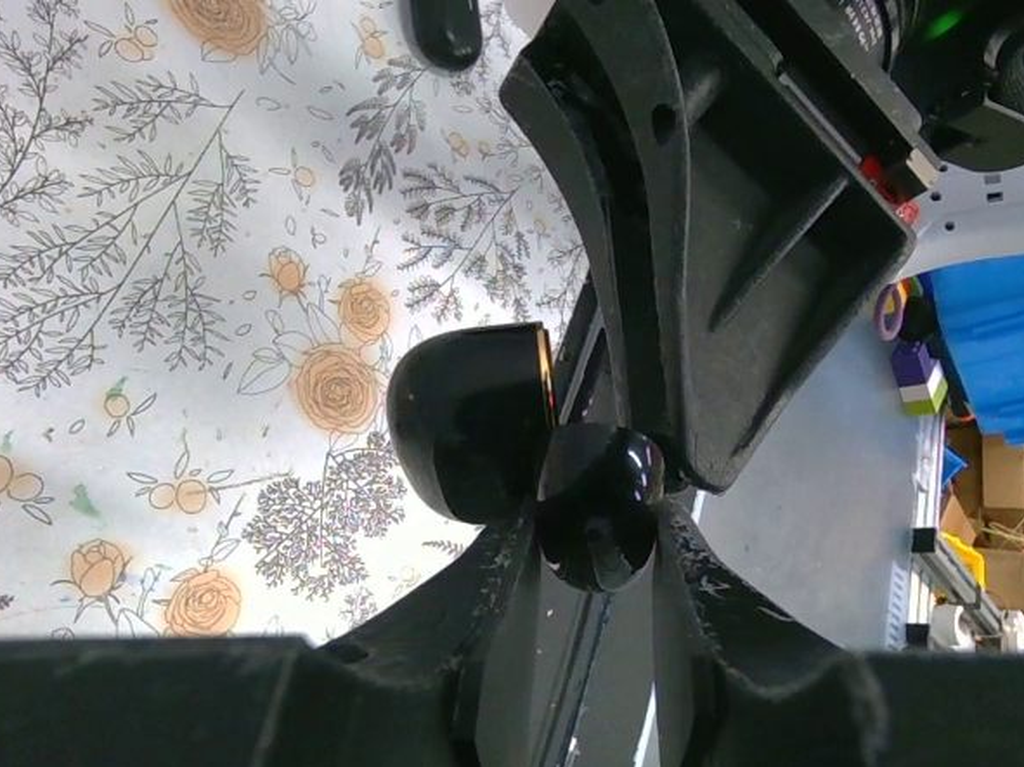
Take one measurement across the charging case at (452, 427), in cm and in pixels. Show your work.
Actual size ~ 3.0 cm
Edge pixels: (389, 431), (554, 421)
Apparent size = sqrt((554 - 389)**2 + (431 - 421)**2) = 165 px
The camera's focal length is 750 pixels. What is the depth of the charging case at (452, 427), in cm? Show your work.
Distance = focal length * actual size / apparent size = 750 * 3.0 / 165 = 13.6 cm
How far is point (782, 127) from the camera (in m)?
0.169
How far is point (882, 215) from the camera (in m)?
0.173
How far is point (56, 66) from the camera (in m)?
0.268
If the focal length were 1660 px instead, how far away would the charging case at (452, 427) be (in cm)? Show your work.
Distance = focal length * actual size / apparent size = 1660 * 3.0 / 165 = 30.2 cm
